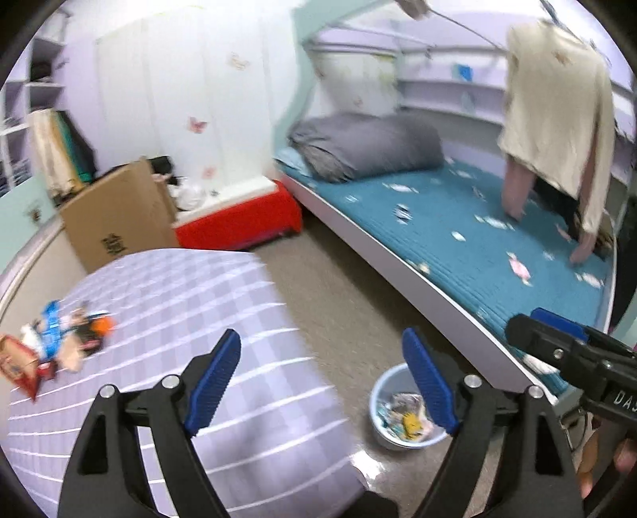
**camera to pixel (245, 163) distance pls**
1556 mm

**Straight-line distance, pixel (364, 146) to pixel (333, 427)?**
1285 mm

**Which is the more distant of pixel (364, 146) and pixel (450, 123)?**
Pixel (450, 123)

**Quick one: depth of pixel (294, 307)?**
1178 mm

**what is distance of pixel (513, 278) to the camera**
572 mm

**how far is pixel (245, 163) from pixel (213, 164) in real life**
228 mm

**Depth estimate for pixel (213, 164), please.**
1454 mm

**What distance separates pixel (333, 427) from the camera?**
155 mm

